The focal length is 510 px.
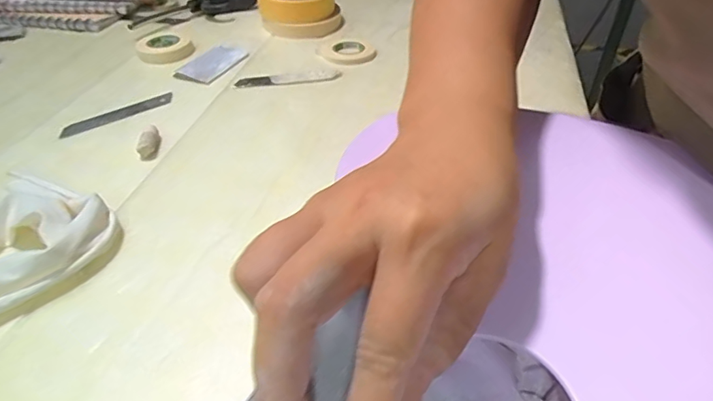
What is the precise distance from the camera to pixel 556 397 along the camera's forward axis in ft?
0.62

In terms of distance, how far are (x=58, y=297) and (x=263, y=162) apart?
16.8 centimetres

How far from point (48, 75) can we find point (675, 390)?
577 mm

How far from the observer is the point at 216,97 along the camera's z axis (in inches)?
18.71

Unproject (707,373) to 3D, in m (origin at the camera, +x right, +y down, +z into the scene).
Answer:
(0.121, 0.059, 0.176)

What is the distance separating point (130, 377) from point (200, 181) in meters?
0.16

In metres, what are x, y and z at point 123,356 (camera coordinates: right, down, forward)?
(-0.120, 0.081, 0.263)

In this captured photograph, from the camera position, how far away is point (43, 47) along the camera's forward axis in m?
0.58

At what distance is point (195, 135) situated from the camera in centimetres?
42.7

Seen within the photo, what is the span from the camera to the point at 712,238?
0.22m

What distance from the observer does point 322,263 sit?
14.9 cm

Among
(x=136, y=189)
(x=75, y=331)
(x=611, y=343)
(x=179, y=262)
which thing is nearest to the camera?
(x=611, y=343)

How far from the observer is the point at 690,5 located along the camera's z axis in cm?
17.3

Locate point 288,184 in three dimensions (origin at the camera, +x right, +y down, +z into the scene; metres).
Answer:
(-0.049, -0.012, 0.373)

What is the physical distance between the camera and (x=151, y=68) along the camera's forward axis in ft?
1.72

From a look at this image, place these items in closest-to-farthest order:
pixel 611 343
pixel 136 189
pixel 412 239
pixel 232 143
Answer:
pixel 412 239, pixel 611 343, pixel 136 189, pixel 232 143

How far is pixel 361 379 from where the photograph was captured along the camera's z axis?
0.15 m

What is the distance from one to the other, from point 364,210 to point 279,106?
0.32 metres

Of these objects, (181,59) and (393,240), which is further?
(181,59)

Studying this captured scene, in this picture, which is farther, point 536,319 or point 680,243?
point 680,243

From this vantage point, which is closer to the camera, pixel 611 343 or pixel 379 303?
pixel 379 303

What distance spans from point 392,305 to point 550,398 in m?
0.08
